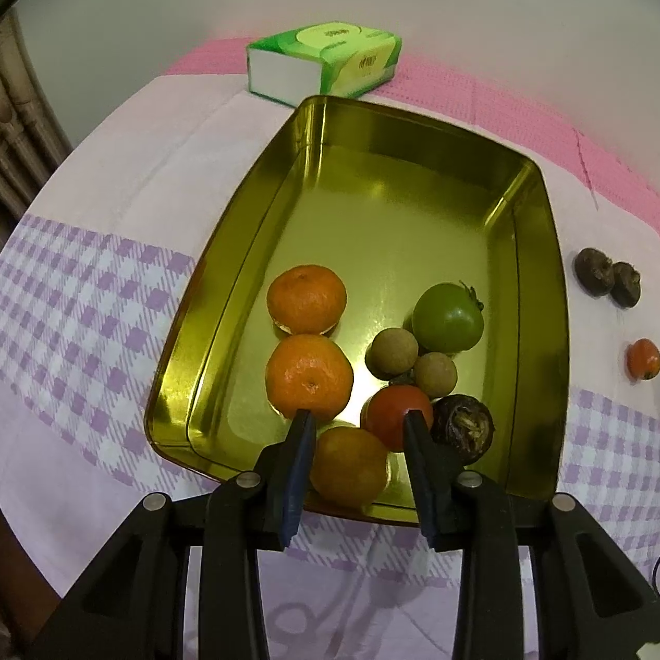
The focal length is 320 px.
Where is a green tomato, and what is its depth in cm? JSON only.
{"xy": [447, 322], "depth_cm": 15.2}
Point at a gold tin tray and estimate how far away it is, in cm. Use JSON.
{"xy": [404, 202], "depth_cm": 20.9}
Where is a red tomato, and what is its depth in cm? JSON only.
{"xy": [387, 409], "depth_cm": 13.8}
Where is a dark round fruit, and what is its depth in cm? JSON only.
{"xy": [592, 265], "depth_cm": 20.1}
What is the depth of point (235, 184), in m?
0.198
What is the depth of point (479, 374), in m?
0.177
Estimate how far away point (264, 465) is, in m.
0.088
